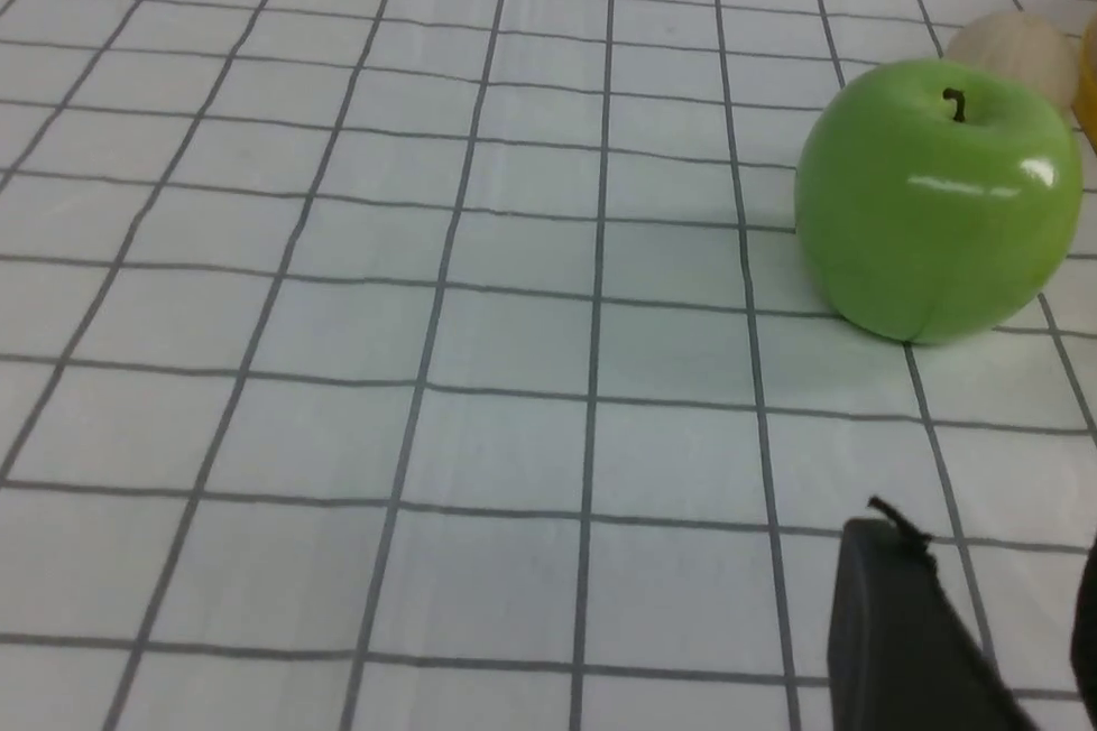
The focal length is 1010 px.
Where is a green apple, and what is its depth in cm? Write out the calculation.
Location: (937, 177)
Edges: (800, 159), (1067, 248)
Size in the image = sqrt((1067 - 800)^2 + (248 - 159)^2) = 281 px
True size ≈ 7.7 cm
Distance = focal length * true size / size in the image = 1010 * 7.7 / 281 = 27.7 cm
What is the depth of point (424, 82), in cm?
38.4
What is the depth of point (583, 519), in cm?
25.2
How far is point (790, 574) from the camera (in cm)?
24.7
